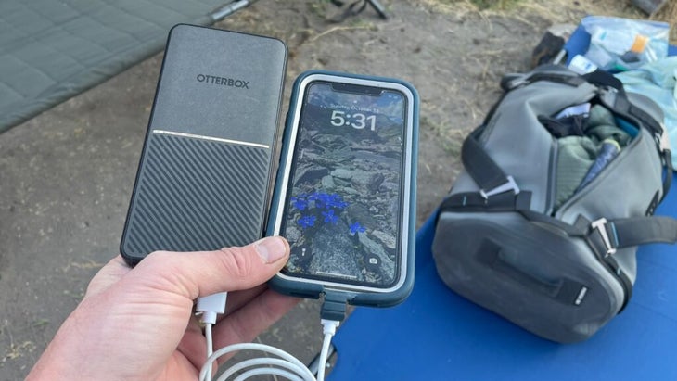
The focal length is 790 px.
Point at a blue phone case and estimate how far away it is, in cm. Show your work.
Location: (411, 243)
Endpoints: (342, 72), (353, 304)
Size in the image = sqrt((353 - 342)^2 + (304 - 72)^2) = 232 px
Physical size: about 14.7 cm
Distance = focal length * physical size / size in the image = 790 * 14.7 / 232 = 50.1 cm
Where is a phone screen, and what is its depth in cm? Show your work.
Location: (347, 186)
Endpoints: (341, 283), (352, 84)
Size in the image = sqrt((352 - 341)^2 + (283 - 84)^2) = 199 px
Physical size: about 13.7 cm
Distance = focal length * physical size / size in the image = 790 * 13.7 / 199 = 54.4 cm
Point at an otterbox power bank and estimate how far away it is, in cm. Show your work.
Location: (208, 145)
Endpoints: (176, 250), (239, 33)
Size in the image = sqrt((239 - 176)^2 + (250 - 33)^2) = 226 px
Physical size: about 15.0 cm
Distance = focal length * physical size / size in the image = 790 * 15.0 / 226 = 52.4 cm
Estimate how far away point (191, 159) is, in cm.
51.6
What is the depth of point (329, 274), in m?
0.51
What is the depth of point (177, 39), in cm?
56.0
